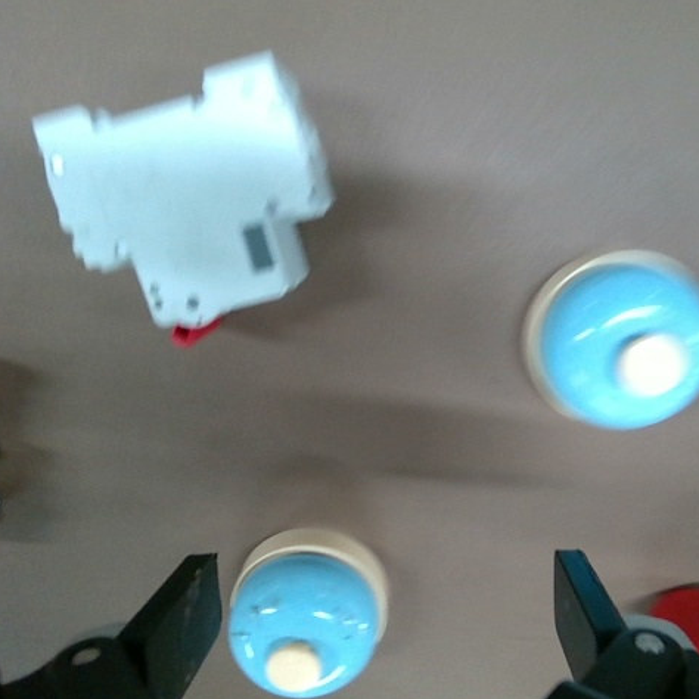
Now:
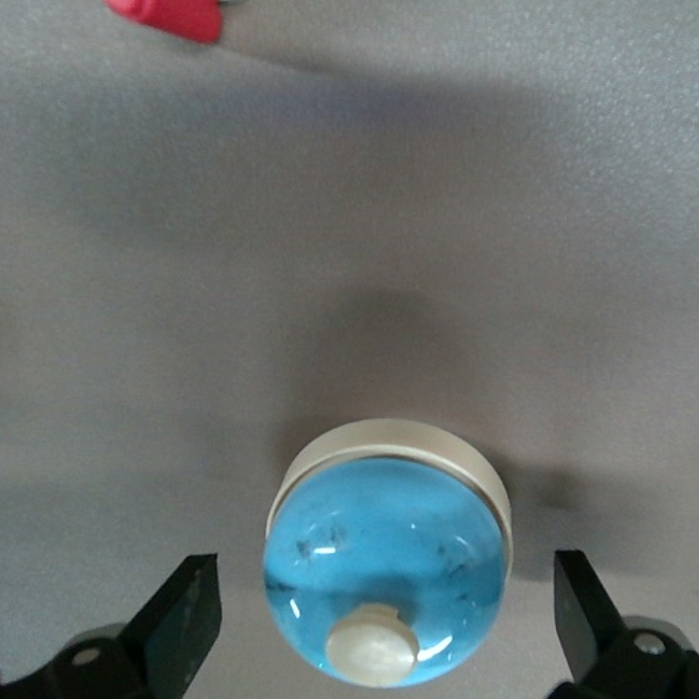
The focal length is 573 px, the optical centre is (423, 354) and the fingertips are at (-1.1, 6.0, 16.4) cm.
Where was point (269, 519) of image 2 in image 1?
[235, 587]
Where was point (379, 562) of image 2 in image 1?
[299, 617]
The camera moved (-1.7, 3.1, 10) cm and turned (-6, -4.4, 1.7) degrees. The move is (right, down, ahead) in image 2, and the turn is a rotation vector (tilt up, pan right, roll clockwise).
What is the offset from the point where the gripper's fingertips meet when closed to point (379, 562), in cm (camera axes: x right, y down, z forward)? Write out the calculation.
Same point in image 1: (299, 617)
Lens distortion: small, but there's too little parallax to triangulate reliably
Estimated depth: about 12.0 cm
Right of the camera = (x - centre x) * depth / focal length = (379 - 423) * 12.0 / 573 = -0.9 cm
Down from the camera = (y - centre y) * depth / focal length = (562 - 354) * 12.0 / 573 = 4.4 cm
From the fingertips = (right, down, depth) - fingertips = (-0.9, 4.4, 12.0) - (-1.1, 6.0, 16.4) = (0.2, -1.6, -4.4) cm
If I closed now, would that point be between the fingertips? no
